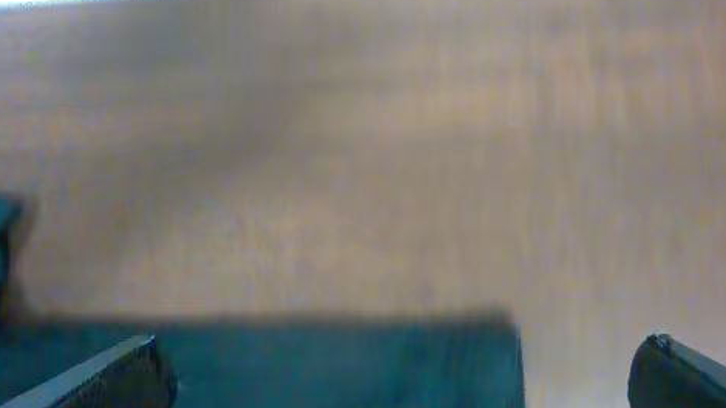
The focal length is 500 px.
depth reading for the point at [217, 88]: 40.3 centimetres
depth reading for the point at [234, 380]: 33.1 centimetres
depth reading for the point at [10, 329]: 37.2 centimetres
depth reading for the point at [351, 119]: 37.2 centimetres
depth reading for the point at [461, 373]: 30.6 centimetres
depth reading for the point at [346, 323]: 32.8 centimetres
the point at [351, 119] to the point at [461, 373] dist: 19.1 centimetres
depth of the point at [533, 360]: 30.1 centimetres
